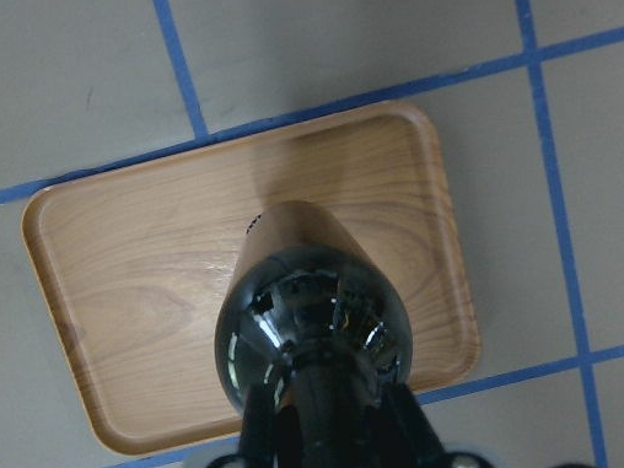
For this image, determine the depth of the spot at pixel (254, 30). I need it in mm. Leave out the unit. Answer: 390
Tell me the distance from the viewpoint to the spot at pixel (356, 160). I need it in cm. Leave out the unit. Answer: 41.4
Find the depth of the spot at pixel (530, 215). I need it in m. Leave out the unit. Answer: 0.433
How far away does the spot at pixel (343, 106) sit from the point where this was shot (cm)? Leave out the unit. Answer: 40.6
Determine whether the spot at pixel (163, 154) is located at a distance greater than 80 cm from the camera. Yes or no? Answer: No
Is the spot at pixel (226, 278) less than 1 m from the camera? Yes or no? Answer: Yes
